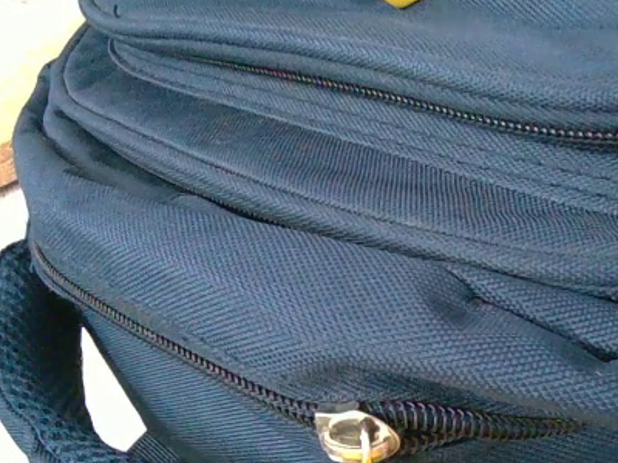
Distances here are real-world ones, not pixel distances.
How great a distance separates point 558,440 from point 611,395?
0.015 meters

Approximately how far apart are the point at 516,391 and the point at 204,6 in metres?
0.090

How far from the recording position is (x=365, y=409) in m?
0.087

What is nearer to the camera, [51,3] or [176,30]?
[176,30]

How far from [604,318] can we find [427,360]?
2.7 cm

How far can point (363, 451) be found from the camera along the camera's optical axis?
0.276 ft

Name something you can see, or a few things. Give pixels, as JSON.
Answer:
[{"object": "shoulder strap", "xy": [67, 432]}]

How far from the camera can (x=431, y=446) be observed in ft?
0.291

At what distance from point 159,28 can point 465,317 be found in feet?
0.260

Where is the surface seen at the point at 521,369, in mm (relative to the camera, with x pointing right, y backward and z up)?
(29, -79, -19)

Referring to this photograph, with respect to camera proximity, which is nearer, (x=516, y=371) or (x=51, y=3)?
(x=516, y=371)

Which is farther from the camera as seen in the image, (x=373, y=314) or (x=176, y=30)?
(x=176, y=30)

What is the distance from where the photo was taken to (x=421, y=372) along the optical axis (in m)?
0.083

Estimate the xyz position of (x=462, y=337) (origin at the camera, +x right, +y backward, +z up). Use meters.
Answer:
(0.022, -0.082, -0.015)

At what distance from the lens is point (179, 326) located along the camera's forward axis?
10.0 cm

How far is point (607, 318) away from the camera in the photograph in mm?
83

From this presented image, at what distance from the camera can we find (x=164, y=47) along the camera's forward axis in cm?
12.3

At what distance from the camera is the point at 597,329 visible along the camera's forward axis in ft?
0.271
